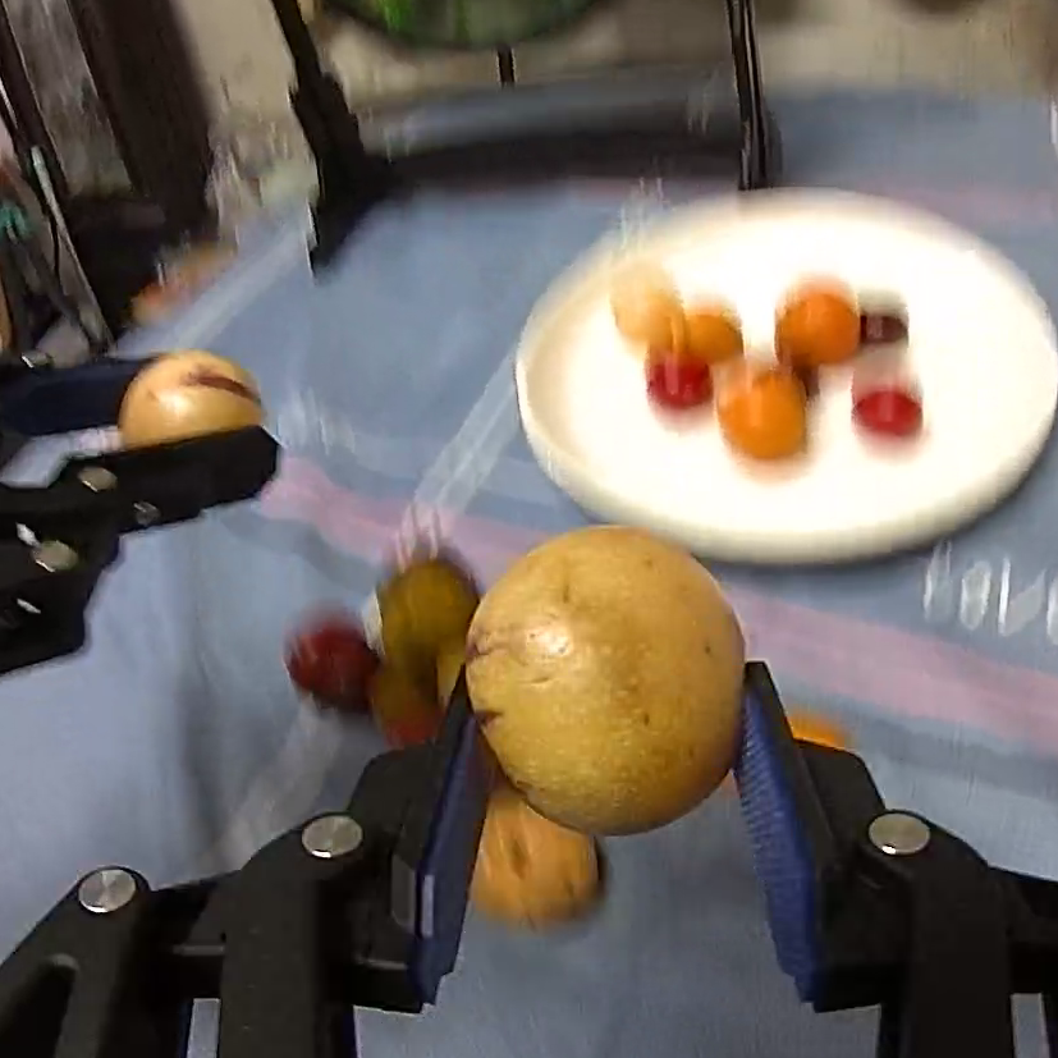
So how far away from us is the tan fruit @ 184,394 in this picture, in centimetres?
Roughly 16.0 centimetres
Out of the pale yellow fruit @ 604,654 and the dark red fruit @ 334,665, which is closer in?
The pale yellow fruit
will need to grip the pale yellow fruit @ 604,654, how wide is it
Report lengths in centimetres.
Roughly 3.9 centimetres
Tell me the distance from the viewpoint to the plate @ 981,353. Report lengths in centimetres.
Roughly 35.3 centimetres
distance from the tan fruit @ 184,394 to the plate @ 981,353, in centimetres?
Roughly 34.0 centimetres
